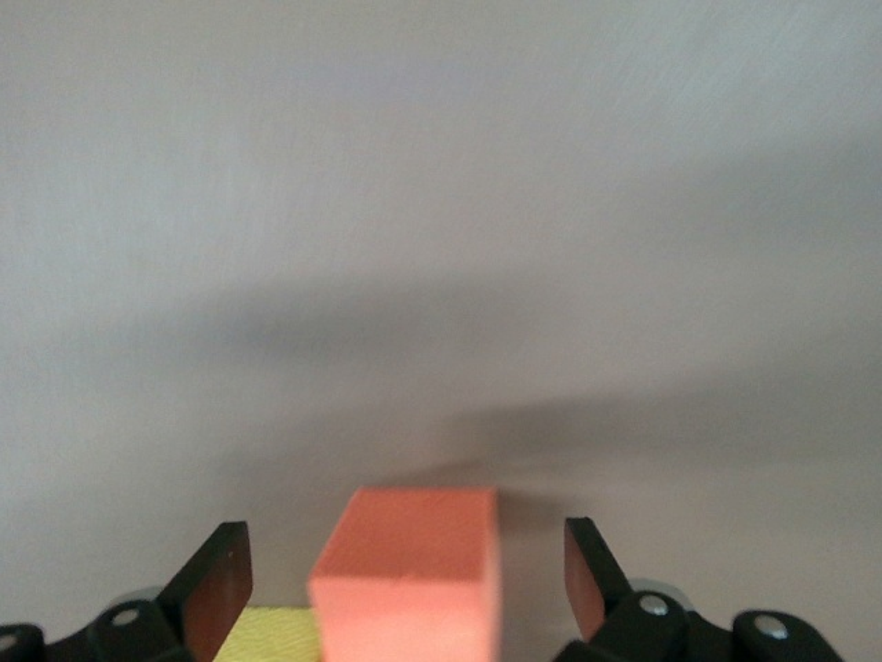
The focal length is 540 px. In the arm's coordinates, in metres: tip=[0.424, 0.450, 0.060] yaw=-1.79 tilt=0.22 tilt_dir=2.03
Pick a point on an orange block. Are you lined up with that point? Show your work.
Orange block: at (405, 573)
Spot straight below the gripper: (441, 439)
Gap right in the image: about -0.003 m
Gap up in the image: about -0.020 m
Image right, in the arm's axes = (cos(yaw), sin(yaw)) = (cos(-1.79), sin(-1.79)) = (-0.217, -0.976)
Image up, in the arm's axes = (-sin(yaw), cos(yaw)) = (0.976, -0.217)
Move = gap right * image right + gap up * image up = -0.003 * (-0.217, -0.976) + (-0.020) * (0.976, -0.217) = (-0.019, 0.007) m
Target = tip + move = (0.424, 0.450) + (-0.019, 0.007) = (0.405, 0.457) m
Length of the move = sqrt((-0.019)^2 + 0.007^2) = 0.02025 m
Lined up (within 0.02 m)? 0.02025 >= 0.02, so no
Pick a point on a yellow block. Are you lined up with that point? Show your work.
Yellow block: at (268, 633)
Spot straight below the gripper: (441, 439)
Gap right in the image: about -0.080 m
Gap up in the image: about -0.096 m
Image right, in the arm's axes = (cos(yaw), sin(yaw)) = (cos(-1.79), sin(-1.79)) = (-0.217, -0.976)
Image up, in the arm's axes = (-sin(yaw), cos(yaw)) = (0.976, -0.217)
Move = gap right * image right + gap up * image up = -0.080 * (-0.217, -0.976) + (-0.096) * (0.976, -0.217) = (-0.076, 0.099) m
Target = tip + move = (0.424, 0.450) + (-0.076, 0.099) = (0.348, 0.549) m
Length of the move = sqrt((-0.076)^2 + 0.099^2) = 0.125 m
Lined up (within 0.02 m)? 0.125 >= 0.02, so no
